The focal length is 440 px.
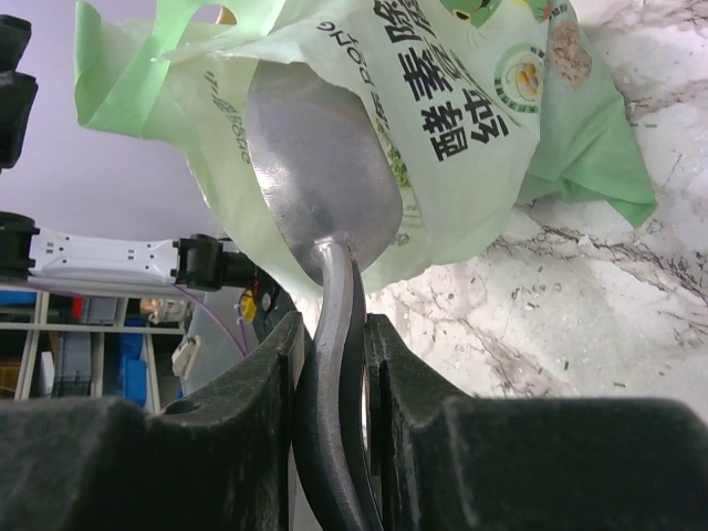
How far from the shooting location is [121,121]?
0.192 metres

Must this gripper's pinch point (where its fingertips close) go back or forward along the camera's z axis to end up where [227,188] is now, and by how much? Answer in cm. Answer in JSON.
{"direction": "forward", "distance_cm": 7.5}

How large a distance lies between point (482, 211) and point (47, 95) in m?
0.854

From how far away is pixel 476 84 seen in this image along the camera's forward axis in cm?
22.7

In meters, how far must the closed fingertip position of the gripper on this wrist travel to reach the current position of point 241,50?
0.107

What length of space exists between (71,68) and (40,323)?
2.230 meters

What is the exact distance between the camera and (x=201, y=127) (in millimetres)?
218

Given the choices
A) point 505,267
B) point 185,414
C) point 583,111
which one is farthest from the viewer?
point 505,267

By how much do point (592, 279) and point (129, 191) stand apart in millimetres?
898

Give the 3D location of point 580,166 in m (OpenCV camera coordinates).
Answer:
(0.140, -0.063, 0.271)

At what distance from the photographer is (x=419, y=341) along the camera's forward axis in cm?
42.5

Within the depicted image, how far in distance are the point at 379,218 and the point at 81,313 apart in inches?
111.86

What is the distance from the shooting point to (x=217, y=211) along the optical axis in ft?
0.717

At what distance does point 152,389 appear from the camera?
2578 millimetres

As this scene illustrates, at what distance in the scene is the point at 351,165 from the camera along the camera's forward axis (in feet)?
0.487

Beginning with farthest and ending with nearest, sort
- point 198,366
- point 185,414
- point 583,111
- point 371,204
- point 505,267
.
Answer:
1. point 198,366
2. point 505,267
3. point 583,111
4. point 371,204
5. point 185,414

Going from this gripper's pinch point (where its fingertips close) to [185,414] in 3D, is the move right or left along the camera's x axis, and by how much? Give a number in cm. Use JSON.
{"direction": "left", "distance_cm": 2.0}

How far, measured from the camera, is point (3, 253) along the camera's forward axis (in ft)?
1.898

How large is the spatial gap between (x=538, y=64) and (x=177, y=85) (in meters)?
0.188

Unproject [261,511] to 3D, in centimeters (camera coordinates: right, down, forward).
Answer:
(-1.7, 4.3, 7.6)

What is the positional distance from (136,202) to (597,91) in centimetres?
90.7

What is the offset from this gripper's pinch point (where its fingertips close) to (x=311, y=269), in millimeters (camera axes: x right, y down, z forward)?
(-9, -18, 2)

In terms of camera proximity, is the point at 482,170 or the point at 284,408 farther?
the point at 482,170

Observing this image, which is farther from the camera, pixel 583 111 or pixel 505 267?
pixel 505 267

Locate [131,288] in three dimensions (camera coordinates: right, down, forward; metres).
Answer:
(-0.502, 0.046, 0.967)

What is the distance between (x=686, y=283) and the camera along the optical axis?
247 millimetres

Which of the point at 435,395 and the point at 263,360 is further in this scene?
the point at 263,360
